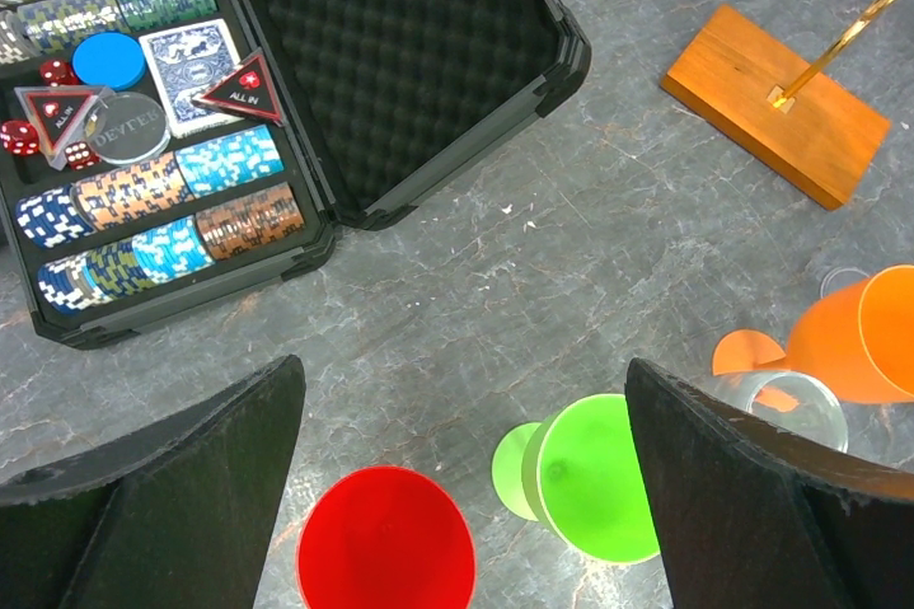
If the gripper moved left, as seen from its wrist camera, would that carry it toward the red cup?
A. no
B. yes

B. yes

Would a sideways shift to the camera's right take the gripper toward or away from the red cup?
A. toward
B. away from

B. away from

